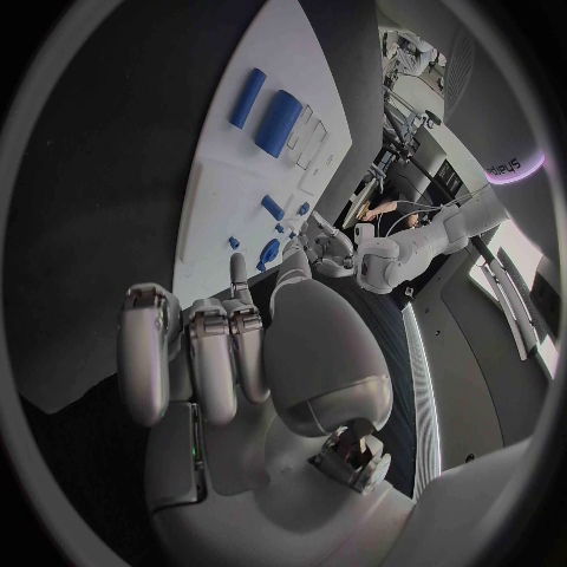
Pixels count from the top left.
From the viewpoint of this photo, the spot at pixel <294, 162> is 23.3 cm away.
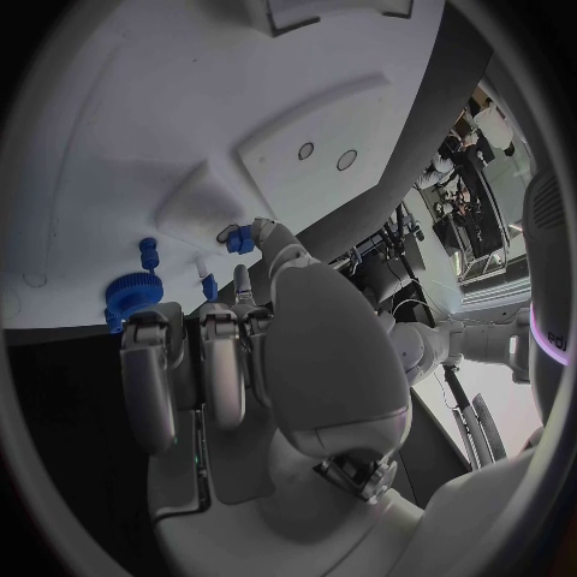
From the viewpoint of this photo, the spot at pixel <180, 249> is 12.0 cm away.
